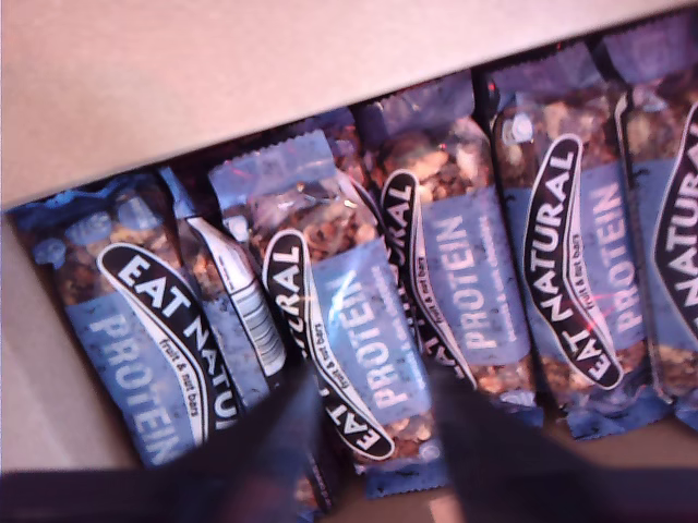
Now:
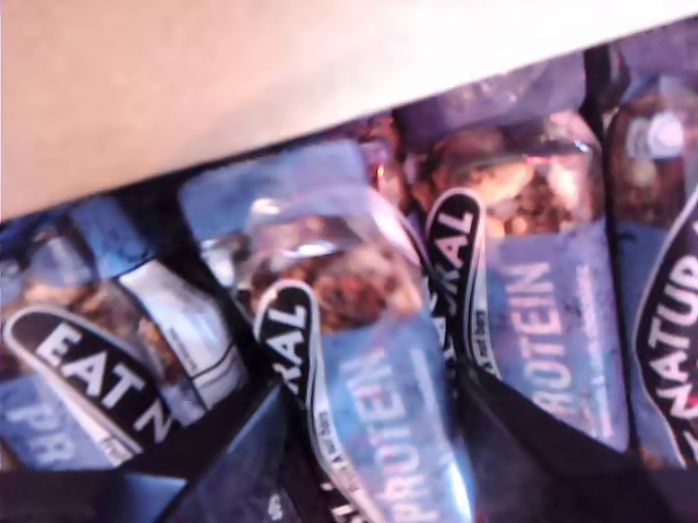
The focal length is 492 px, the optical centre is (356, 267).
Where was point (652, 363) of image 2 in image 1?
[535, 283]
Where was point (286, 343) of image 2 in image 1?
[287, 276]
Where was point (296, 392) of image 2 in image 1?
[296, 313]
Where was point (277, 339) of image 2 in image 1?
[280, 274]
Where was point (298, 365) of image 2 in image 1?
[296, 292]
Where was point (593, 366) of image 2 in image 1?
[497, 288]
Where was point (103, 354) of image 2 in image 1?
[163, 278]
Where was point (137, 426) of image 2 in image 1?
[186, 332]
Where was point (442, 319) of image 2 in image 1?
[395, 266]
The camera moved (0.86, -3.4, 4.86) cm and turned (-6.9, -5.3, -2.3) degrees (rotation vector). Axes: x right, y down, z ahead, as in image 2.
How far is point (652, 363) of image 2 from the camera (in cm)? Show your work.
In image 1: (535, 283)
Lens distortion: small
Corrected for the turn = (535, 283) rotated by (6.9, 5.3, 2.3) degrees = (589, 232)
Shift in y = 232 - 363 = -131 px
Pixels from centre = 232 - 267 = -35 px
Depth = (focal length · move down - pixels from centre · move ahead) / shift = (492 · (-3.4) - (-35) · 4.86) / (-131) = (-1672.8 - (-170.1)) / (-131) = -1502.7 / (-131) = 11.5 cm
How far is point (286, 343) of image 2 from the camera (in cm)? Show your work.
In image 1: (287, 276)
Lens distortion: small
Corrected for the turn = (287, 276) rotated by (6.9, 5.3, 2.3) degrees = (334, 215)
Shift in y = 215 - 343 = -128 px
Pixels from centre = 215 - 267 = -52 px
Depth = (focal length · move down - pixels from centre · move ahead) / shift = (492 · (-3.4) - (-52) · 4.86) / (-128) = (-1672.8 - (-252.72)) / (-128) = -1420.08 / (-128) = 11.1 cm
